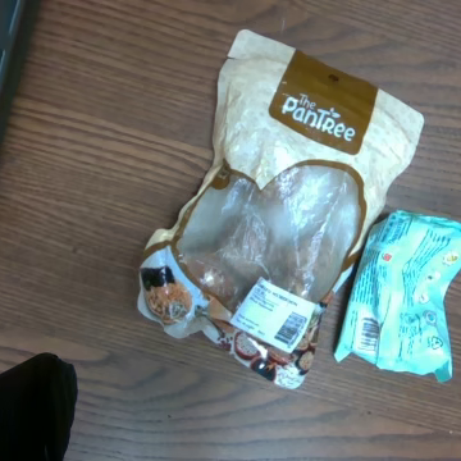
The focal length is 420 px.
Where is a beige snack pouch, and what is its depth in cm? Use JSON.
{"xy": [245, 270], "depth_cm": 27.4}
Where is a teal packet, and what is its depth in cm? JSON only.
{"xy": [421, 247], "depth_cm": 28.5}
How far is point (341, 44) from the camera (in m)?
0.318
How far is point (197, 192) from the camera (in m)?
0.307
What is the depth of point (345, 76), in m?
0.306
